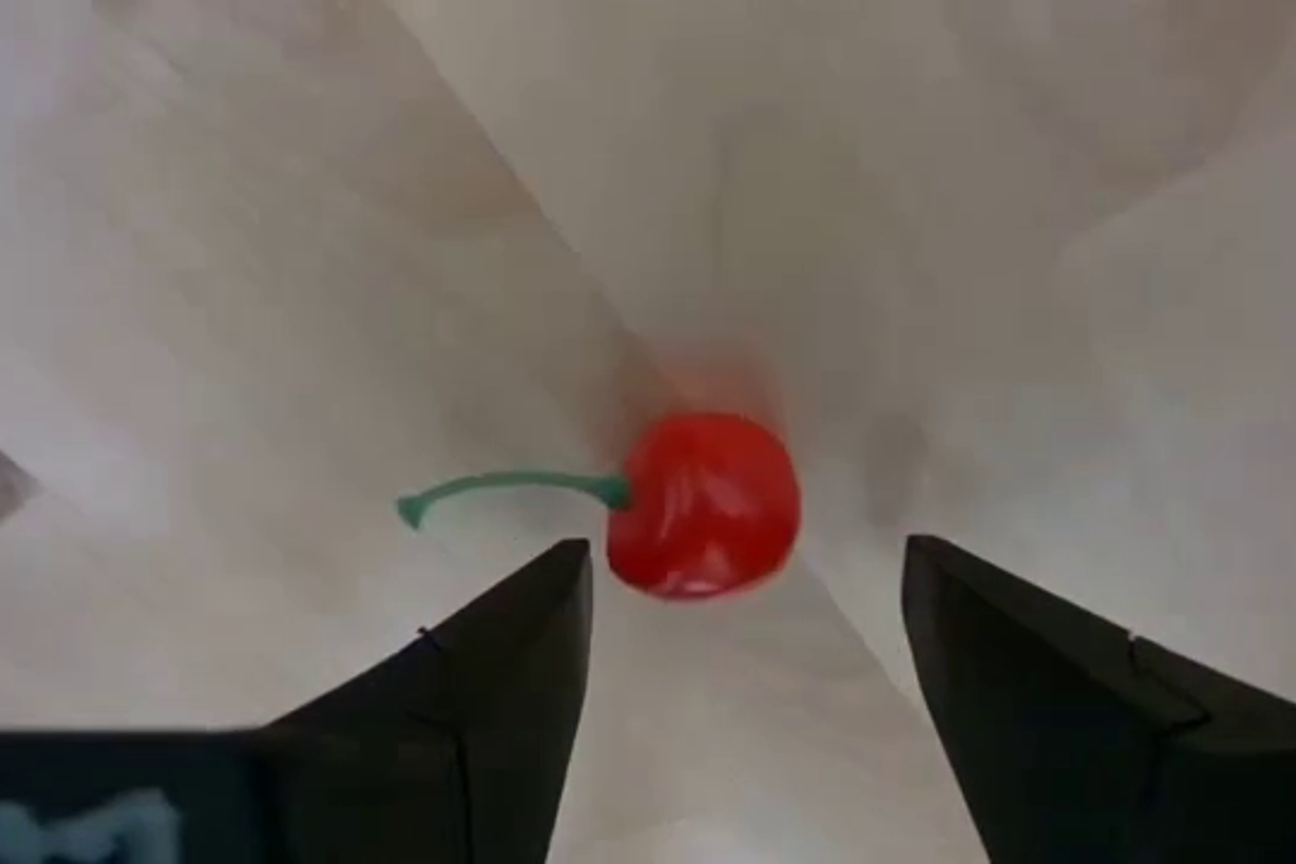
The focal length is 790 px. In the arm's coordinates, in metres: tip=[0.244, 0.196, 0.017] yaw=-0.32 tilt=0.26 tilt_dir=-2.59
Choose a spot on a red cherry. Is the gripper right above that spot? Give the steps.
Red cherry: pixel (704, 502)
Spot straight below the gripper: (750, 571)
Gap right in the image ≈ -0.008 m
Gap up in the image ≈ 0.010 m
Image right, in the arm's axes = (cos(yaw), sin(yaw)) = (cos(-0.32), sin(-0.32)) = (0.949, -0.315)
Image up, in the arm's axes = (-sin(yaw), cos(yaw)) = (0.315, 0.949)
Move = gap right × image right + gap up × image up = -0.008 × (0.949, -0.315) + 0.010 × (0.315, 0.949) = (-0.004, 0.012) m
New position = tip + move = (0.244, 0.196) + (-0.004, 0.012) = (0.240, 0.208) m
Length of the move = √((-0.004)² + 0.012²) = 0.013 m
Lined up (within 0.02 m)? 0.013 < 0.02, so yes
